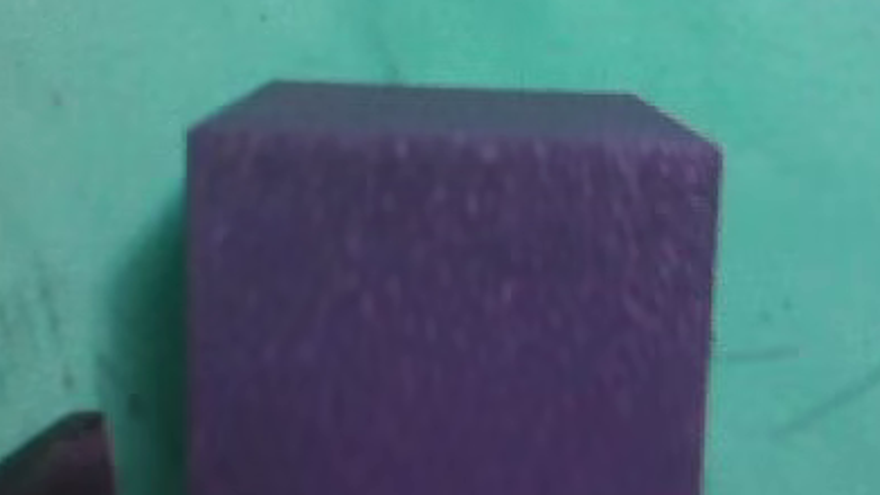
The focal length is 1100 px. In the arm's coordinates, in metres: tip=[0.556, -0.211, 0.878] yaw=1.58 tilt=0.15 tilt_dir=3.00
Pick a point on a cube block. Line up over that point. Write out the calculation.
Cube block: pixel (451, 390)
Spot straight below the gripper: (505, 404)
Error right in the picture ≈ -0.006 m
Error up in the picture ≈ 0.003 m
Picture right, in the arm's axes = (cos(yaw), sin(yaw)) = (cos(1.58), sin(1.58)) = (-0.009, 1.000)
Picture up, in the arm's axes = (-sin(yaw), cos(yaw)) = (-1.000, -0.009)
Move = error right × picture right + error up × picture up = -0.006 × (-0.009, 1.000) + 0.003 × (-1.000, -0.009) = (-0.003, -0.006) m
Target = tip + move = (0.556, -0.211) + (-0.003, -0.006) = (0.553, -0.217) m
Length of the move = √((-0.003)² + (-0.006)²) = 0.007 m
Lined up to begin with (within 0.02 m)? 0.007 < 0.02, so yes
